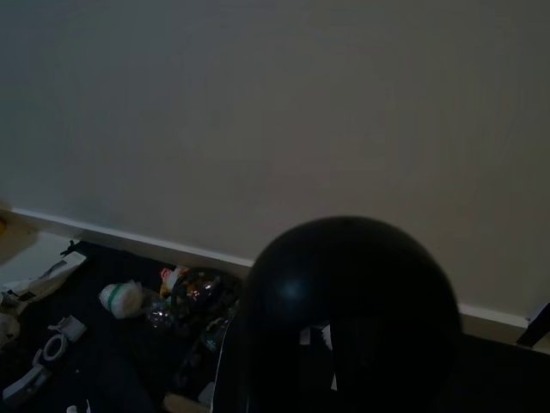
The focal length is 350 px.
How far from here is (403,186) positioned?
395 mm

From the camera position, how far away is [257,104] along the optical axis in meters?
0.381

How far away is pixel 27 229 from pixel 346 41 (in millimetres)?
937

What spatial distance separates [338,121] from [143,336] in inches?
20.24

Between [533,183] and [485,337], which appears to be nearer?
[533,183]

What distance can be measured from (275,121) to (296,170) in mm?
71

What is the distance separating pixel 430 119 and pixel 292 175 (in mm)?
175

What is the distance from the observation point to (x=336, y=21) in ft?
0.961

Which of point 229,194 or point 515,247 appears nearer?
point 515,247

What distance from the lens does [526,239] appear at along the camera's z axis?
0.393 metres

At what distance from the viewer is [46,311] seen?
69.9 centimetres

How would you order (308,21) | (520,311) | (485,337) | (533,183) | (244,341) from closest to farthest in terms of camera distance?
(244,341), (308,21), (533,183), (520,311), (485,337)

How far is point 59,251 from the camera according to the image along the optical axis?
82.0cm

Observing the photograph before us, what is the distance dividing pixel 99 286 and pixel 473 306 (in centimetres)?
68.7

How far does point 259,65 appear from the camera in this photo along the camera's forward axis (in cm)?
34.7

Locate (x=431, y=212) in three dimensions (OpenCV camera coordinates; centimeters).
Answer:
(18.9, 0.9, 40.8)

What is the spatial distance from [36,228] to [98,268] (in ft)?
0.855

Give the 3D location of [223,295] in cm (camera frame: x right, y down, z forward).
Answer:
(-8.9, 16.5, 63.1)

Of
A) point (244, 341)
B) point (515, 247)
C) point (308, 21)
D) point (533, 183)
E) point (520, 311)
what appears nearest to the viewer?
point (244, 341)

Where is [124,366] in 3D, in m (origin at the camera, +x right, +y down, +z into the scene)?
(-0.250, 0.274, 0.587)

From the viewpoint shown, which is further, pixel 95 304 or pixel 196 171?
pixel 95 304

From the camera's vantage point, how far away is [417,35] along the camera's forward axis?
28.2 cm

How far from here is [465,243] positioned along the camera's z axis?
1.401ft
